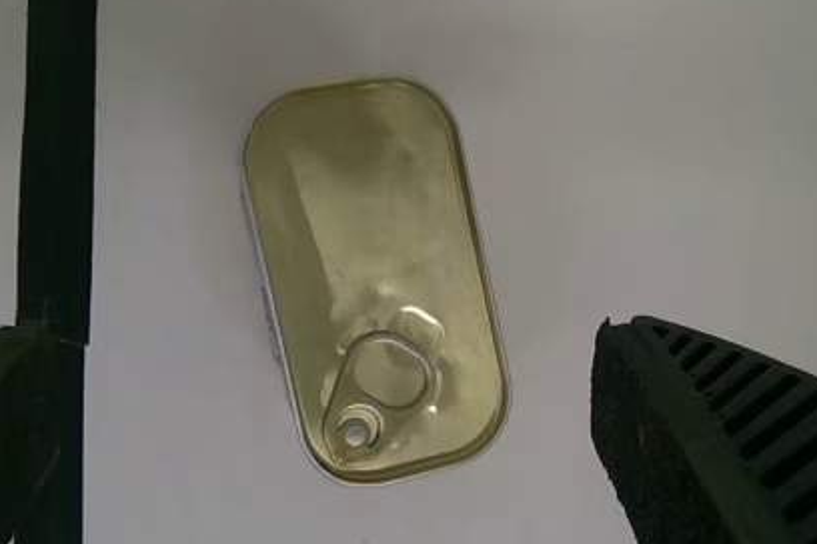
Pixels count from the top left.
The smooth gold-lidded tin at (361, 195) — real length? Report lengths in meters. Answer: The actual length of the smooth gold-lidded tin at (361, 195) is close to 0.099 meters.
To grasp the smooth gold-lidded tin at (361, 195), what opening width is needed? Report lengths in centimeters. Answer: The smooth gold-lidded tin at (361, 195) measures 5.5 centimeters across.
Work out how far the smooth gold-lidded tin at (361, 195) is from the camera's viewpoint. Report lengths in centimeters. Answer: The depth of the smooth gold-lidded tin at (361, 195) is 19.6 centimeters.
